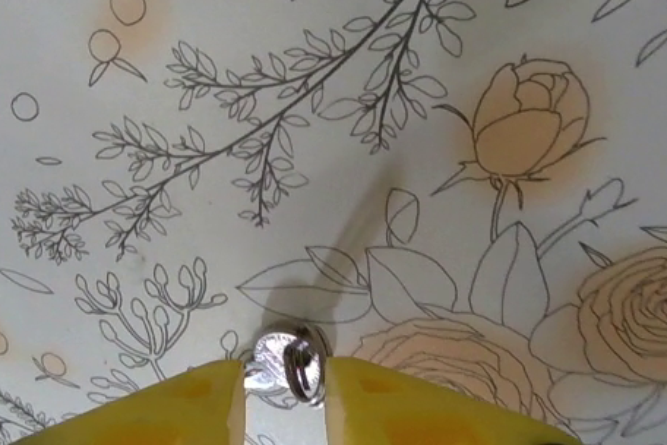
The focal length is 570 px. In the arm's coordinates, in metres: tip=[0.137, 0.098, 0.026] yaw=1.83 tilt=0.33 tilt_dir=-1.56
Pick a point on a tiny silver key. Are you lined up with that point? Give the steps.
Tiny silver key: pixel (281, 360)
Where the gripper would land: (314, 319)
Error right in the picture ≈ -0.006 m
Error up in the picture ≈ -0.011 m
Picture right, in the arm's axes = (cos(yaw), sin(yaw)) = (cos(1.83), sin(1.83)) = (-0.256, 0.967)
Picture up, in the arm's axes = (-sin(yaw), cos(yaw)) = (-0.967, -0.256)
Move = error right × picture right + error up × picture up = -0.006 × (-0.256, 0.967) + (-0.011) × (-0.967, -0.256) = (0.012, -0.003) m
Goal = tip + move = (0.137, 0.098) + (0.012, -0.003) = (0.149, 0.095) m
Length of the move = √(0.012² + (-0.003)²) = 0.012 m
Lined up (within 0.02 m)? 0.012 < 0.02, so yes
